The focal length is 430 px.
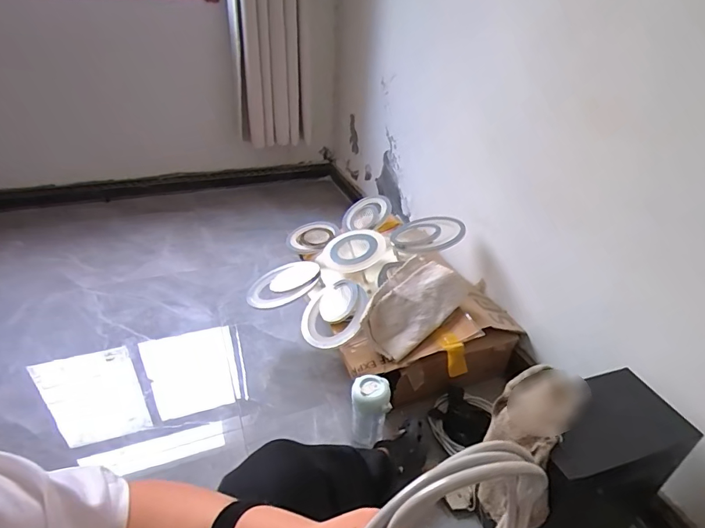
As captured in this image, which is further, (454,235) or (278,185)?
(278,185)

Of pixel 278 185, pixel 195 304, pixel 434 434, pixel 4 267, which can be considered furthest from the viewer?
pixel 278 185

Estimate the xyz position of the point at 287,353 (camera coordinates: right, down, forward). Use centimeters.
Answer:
(-19.8, 27.5, 130.1)

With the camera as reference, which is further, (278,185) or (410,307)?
(278,185)

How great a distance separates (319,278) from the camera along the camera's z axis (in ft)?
4.041

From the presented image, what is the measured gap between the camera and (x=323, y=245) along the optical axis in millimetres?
1332

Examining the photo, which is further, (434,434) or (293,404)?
(293,404)

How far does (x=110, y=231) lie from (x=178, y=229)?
0.273 m

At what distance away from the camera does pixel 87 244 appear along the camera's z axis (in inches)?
66.32

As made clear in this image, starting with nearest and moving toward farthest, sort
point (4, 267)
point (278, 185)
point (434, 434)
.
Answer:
point (434, 434) → point (4, 267) → point (278, 185)

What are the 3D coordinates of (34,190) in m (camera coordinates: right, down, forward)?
(-1.359, -0.314, 1.815)

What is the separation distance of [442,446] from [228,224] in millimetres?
1275

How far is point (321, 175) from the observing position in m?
2.292

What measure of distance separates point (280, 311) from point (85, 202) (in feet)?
3.873

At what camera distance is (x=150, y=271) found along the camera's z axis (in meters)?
1.585

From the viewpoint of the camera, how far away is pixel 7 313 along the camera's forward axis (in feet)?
4.390

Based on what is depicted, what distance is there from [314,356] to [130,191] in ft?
4.381

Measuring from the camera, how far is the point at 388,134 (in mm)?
1673

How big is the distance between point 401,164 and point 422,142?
11.5 centimetres

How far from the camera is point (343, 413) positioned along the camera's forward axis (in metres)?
1.146

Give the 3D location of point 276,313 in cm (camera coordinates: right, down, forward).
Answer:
(-26.0, 16.8, 145.7)

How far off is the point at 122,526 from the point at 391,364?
0.763 meters

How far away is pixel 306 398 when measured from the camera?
3.937 ft
